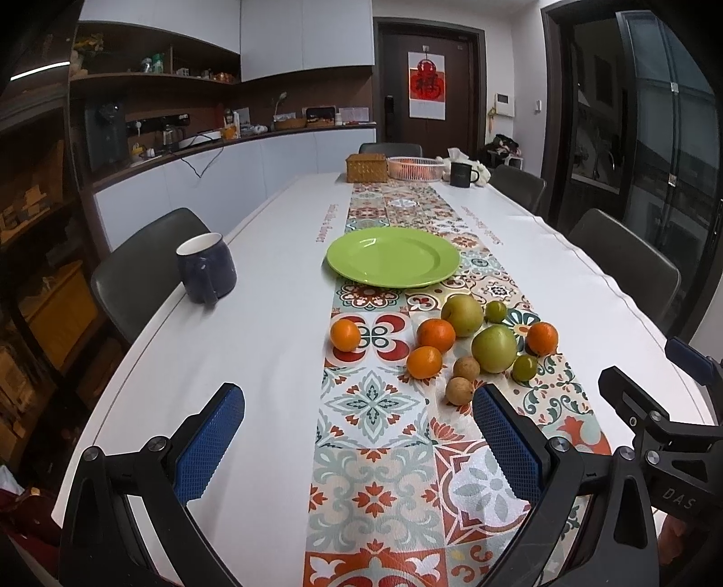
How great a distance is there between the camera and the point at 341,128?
176.5cm

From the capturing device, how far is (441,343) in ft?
0.892

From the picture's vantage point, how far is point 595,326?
310mm

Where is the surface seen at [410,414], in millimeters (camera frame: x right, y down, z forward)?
(47, 97, 235)

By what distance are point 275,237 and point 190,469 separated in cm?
57.5

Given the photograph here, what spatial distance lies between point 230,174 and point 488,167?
2.046m

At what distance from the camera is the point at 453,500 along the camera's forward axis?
16.6cm

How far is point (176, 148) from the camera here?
1.111 meters

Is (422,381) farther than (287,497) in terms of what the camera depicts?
Yes

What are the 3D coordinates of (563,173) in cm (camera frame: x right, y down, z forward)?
(152.3, -99.6, 146.7)

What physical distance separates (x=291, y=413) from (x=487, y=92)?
8.831 feet

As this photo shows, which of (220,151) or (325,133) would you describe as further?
(325,133)

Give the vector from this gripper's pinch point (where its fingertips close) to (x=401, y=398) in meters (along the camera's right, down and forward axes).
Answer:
(0.040, 0.051, 0.120)

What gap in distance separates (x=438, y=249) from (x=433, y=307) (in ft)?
0.514

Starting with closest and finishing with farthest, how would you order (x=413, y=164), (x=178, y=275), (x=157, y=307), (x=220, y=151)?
(x=157, y=307)
(x=178, y=275)
(x=413, y=164)
(x=220, y=151)

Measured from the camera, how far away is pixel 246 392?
0.257m

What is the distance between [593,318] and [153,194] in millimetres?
1377

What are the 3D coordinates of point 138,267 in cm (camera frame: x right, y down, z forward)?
(-41.1, -7.3, 39.8)

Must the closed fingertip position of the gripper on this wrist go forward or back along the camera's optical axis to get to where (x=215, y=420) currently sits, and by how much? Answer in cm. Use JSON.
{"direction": "back", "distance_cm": 4.8}

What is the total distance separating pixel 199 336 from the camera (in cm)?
32.5

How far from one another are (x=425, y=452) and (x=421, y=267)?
11.73 inches

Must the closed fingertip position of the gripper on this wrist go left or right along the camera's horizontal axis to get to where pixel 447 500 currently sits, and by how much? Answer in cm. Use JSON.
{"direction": "right", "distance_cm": 6.8}

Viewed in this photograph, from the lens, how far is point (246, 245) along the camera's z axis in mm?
557

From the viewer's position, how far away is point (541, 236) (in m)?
0.583

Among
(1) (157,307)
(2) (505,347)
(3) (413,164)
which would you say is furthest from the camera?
(3) (413,164)

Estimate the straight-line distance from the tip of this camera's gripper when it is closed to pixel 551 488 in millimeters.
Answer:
99

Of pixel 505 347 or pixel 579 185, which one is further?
pixel 579 185
